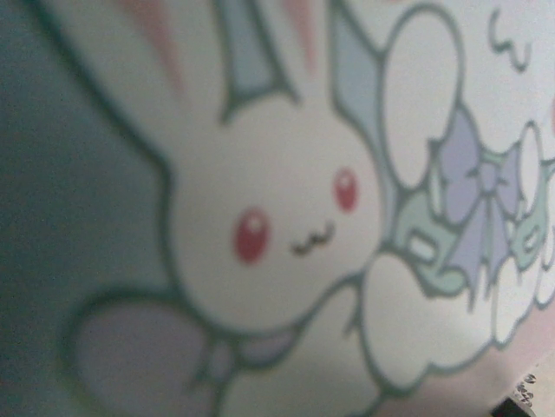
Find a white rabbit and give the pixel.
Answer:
[277,218]

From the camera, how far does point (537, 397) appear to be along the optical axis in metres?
0.482
